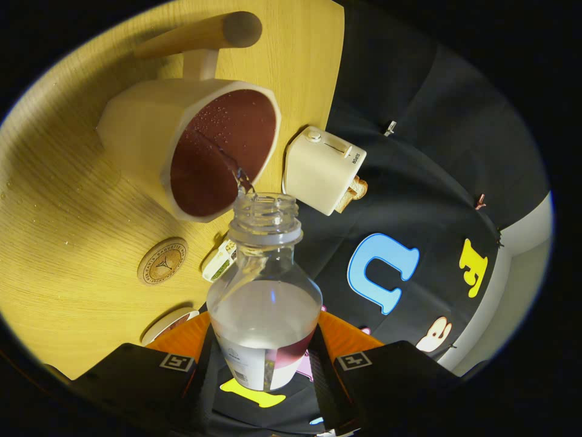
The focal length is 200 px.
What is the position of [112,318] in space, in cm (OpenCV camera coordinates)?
(-24.3, 15.9, 15.4)

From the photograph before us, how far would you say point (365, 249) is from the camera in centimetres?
72.1

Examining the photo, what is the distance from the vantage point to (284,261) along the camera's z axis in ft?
0.293

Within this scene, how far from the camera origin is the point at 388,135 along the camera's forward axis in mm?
872

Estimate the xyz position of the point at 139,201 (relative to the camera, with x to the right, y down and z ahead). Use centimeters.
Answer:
(-14.2, -2.0, 14.8)

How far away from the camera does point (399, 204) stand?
31.09 inches

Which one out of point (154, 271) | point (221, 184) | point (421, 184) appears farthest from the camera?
point (421, 184)

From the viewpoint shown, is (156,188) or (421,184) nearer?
(156,188)

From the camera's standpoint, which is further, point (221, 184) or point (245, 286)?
point (221, 184)

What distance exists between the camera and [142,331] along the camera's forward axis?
0.244 meters

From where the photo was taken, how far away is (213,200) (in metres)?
0.106

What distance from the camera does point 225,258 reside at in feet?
1.307

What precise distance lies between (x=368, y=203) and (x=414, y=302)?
54.2 centimetres

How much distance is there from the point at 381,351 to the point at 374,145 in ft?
3.330

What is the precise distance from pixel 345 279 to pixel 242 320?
0.674 metres

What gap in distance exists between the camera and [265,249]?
83 millimetres

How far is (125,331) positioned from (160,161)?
1.168 ft

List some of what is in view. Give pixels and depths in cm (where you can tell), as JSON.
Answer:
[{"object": "bench", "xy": [74, 200]}, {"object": "round wooden handle", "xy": [204, 35]}, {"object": "cup", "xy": [195, 145]}, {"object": "round coaster", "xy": [162, 261], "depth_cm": 21.9}, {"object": "boxy cream toaster", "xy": [324, 167], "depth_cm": 39.3}, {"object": "clear plastic bottle", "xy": [264, 303]}]
